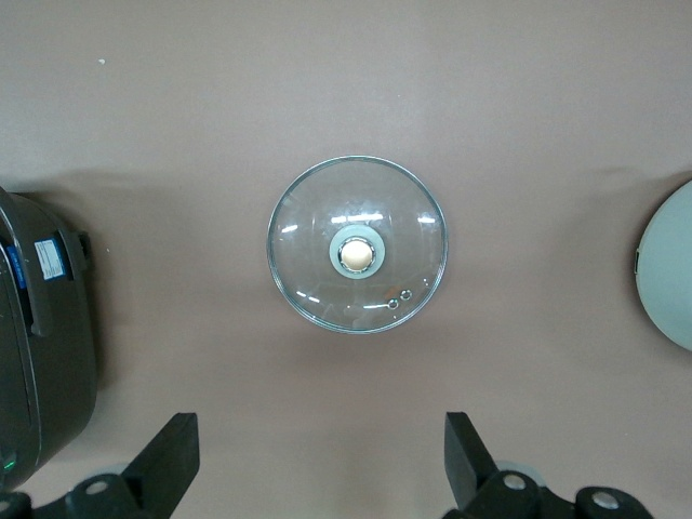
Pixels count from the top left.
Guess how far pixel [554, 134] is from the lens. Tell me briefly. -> About 0.526 m from the camera.
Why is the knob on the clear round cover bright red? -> The knob isn't red; it's a pale cream or white colour.
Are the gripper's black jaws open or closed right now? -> Open, spread apart
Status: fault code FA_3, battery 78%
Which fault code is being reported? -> The reported fault code is FA_3.
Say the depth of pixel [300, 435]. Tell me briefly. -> Roughly 0.612 m.
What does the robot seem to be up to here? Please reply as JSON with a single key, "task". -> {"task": "reaching toward cookware on a flat surface, possibly to pick up the glass lid"}
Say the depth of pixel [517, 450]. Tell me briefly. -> It's roughly 0.603 m from the lens.
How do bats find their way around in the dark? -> Many bats use echolocation, making high-pitched calls and listening for the echoes.
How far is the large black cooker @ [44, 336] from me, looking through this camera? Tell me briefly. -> Its depth is about 0.466 m.
